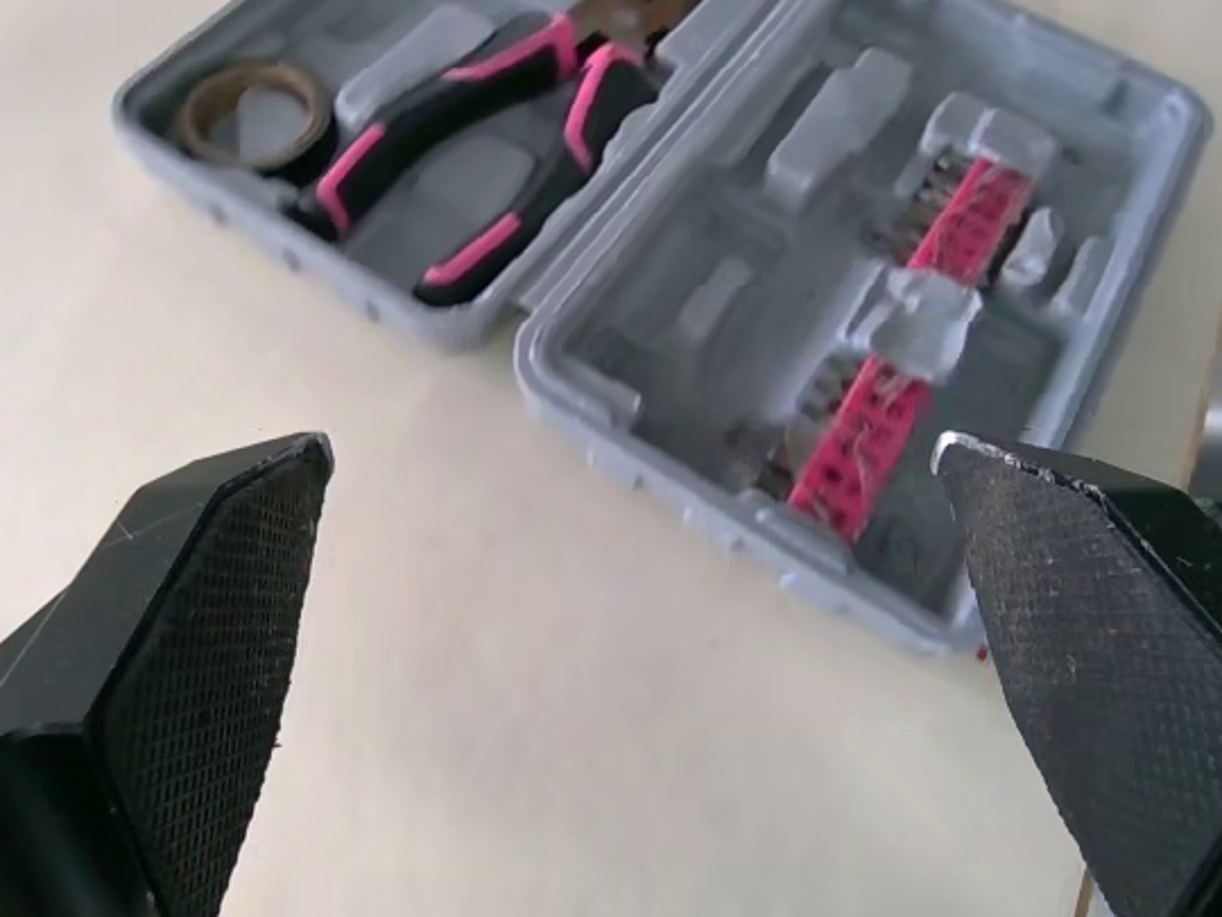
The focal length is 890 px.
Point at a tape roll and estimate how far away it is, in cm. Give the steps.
Pixel: (304, 157)
Opposite edges: (187, 97), (337, 134)
Size in pixels = √((337 - 187)² + (134 - 97)²) = 154 px
True size ≈ 4.2 cm
Depth = focal length · true size / size in pixels = 890 · 4.2 / 154 = 24.3 cm
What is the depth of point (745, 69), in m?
0.253
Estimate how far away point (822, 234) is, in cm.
24.3
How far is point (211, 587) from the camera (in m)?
0.070
